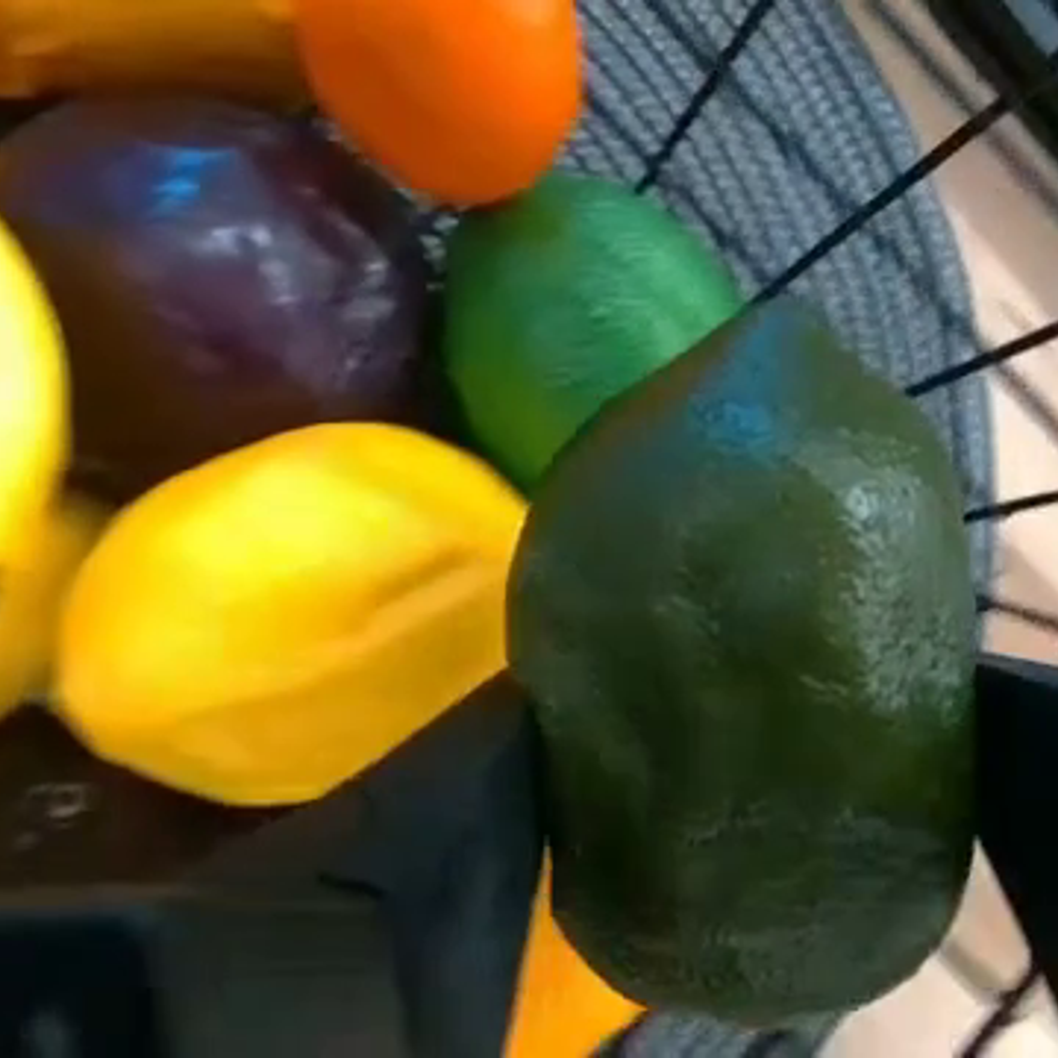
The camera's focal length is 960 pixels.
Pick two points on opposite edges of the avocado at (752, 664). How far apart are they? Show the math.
Real size ≈ 4.3 cm
Edge pixels: (529, 692), (976, 636)
Size in pixels = √((976 − 529)² + (692 − 636)²) = 450 px
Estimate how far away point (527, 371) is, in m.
0.151
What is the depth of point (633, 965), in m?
0.092
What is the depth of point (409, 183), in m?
0.144
